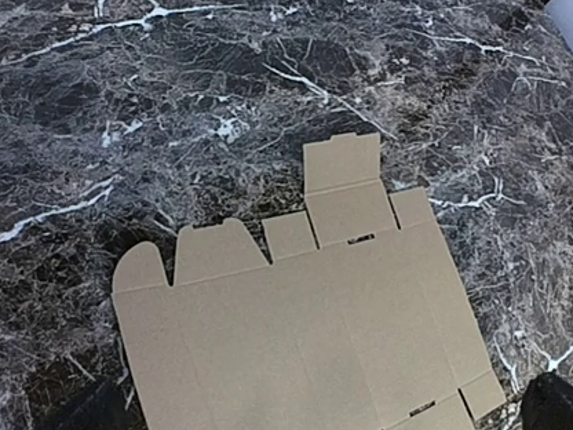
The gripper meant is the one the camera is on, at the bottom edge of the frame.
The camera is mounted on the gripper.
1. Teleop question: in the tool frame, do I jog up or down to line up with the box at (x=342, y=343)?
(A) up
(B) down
(B) down
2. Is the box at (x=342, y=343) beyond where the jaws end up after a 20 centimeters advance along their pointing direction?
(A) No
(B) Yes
(B) Yes
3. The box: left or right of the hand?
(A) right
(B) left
(A) right
